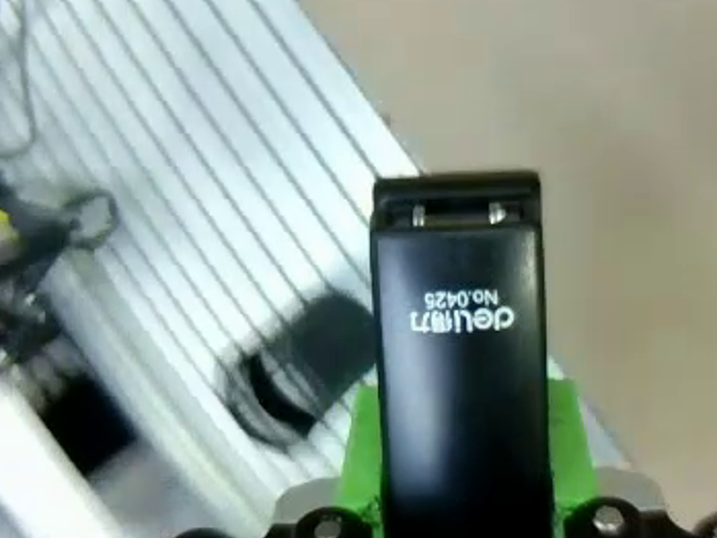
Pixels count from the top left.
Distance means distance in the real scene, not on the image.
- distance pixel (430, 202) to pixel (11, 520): 0.787 metres.
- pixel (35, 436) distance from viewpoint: 0.661 metres.
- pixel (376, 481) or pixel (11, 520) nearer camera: Pixel (376, 481).
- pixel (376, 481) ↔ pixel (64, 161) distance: 0.606 metres.
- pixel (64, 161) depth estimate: 0.646 metres.
